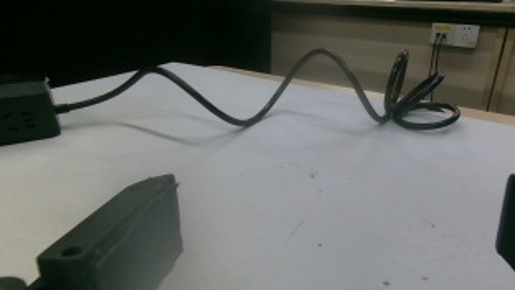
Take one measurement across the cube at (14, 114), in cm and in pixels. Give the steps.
Physical span: about 5.7 cm
Edge pixels: (9, 81), (19, 141)
Apparent span = sqrt((19 - 9)^2 + (141 - 81)^2) = 61 px
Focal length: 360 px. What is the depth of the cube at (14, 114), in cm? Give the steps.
Depth = focal length * physical span / apparent span = 360 * 5.7 / 61 = 33.6 cm
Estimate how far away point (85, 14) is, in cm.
91.2
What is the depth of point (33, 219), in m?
0.239
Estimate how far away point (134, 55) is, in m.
1.038
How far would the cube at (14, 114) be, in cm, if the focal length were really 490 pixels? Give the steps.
Depth = focal length * physical span / apparent span = 490 * 5.7 / 61 = 45.8 cm
